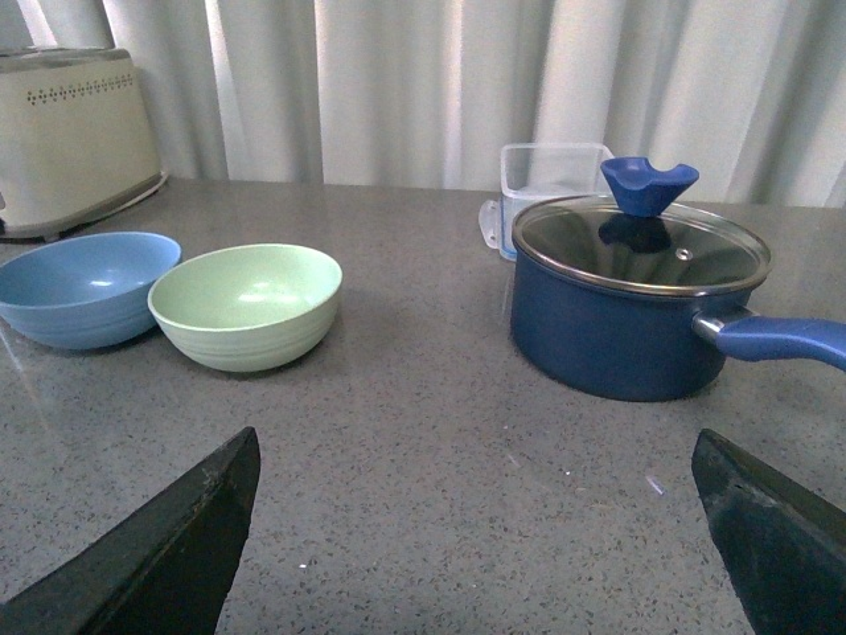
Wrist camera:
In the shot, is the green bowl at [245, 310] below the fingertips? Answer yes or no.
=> no
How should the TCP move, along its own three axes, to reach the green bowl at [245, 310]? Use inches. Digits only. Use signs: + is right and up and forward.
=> (-6.2, -5.5, 12.2)
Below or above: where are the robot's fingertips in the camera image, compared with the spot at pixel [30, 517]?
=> above
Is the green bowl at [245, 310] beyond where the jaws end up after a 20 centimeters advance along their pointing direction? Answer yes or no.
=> yes
